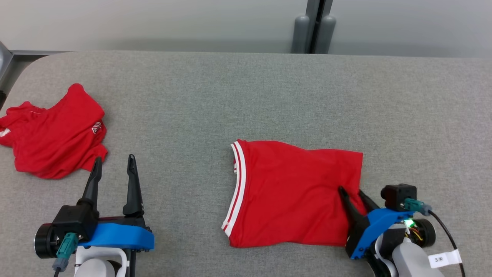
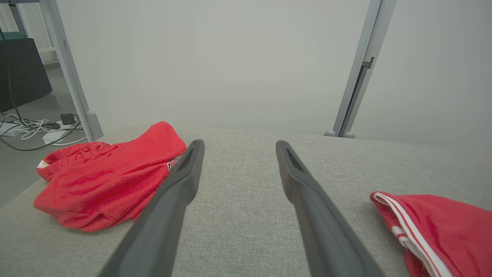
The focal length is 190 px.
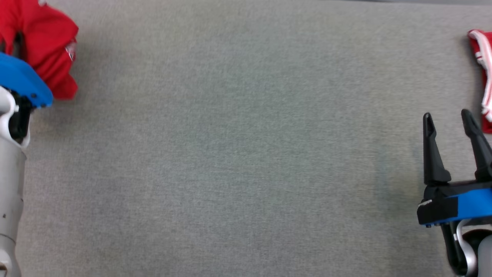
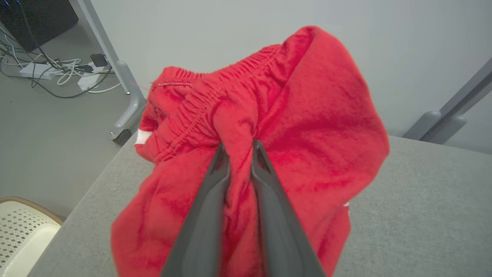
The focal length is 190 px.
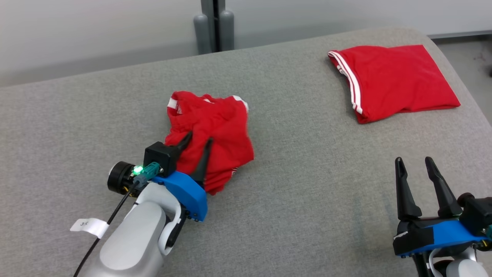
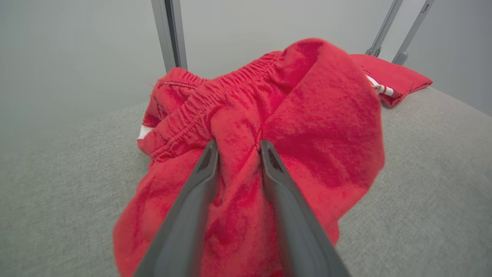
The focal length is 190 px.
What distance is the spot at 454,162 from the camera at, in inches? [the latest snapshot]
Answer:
9
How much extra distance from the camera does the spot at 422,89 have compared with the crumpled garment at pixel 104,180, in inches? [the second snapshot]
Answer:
15
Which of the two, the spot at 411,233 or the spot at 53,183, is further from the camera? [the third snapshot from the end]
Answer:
spot at 53,183
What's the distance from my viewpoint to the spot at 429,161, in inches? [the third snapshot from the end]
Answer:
9
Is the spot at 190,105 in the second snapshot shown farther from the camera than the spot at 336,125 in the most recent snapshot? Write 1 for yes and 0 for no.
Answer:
1
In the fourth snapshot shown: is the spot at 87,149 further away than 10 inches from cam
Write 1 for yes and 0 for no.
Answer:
1
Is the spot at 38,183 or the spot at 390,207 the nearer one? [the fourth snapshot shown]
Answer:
spot at 390,207
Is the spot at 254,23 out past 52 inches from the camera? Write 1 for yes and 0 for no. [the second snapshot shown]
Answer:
0
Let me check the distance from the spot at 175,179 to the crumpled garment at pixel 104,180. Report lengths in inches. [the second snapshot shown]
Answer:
7
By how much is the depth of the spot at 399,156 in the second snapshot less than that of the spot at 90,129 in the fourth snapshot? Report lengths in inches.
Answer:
14
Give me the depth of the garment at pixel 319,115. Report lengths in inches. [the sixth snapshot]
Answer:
4
